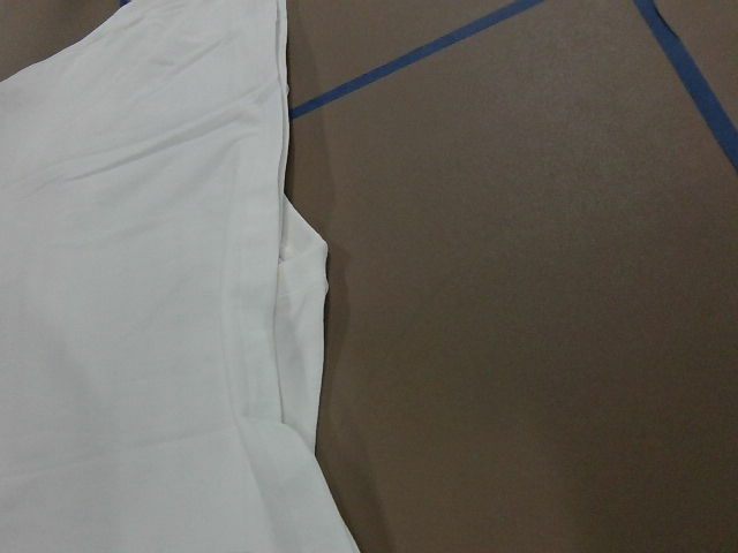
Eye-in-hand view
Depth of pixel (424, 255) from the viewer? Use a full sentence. Pixel (424, 255) appears at a camera distance of 302 millimeters.
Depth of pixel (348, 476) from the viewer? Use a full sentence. Pixel (348, 476) appears at a camera distance of 275 millimeters.
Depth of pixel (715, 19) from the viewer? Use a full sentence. Pixel (715, 19) appears at a camera distance of 285 millimeters.
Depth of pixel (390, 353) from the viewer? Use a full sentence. Pixel (390, 353) appears at a camera distance of 290 millimeters.
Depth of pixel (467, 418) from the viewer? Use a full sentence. Pixel (467, 418) appears at a camera distance of 262 millimeters.
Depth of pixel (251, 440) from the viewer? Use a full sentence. Pixel (251, 440) appears at a camera distance of 293 millimeters.
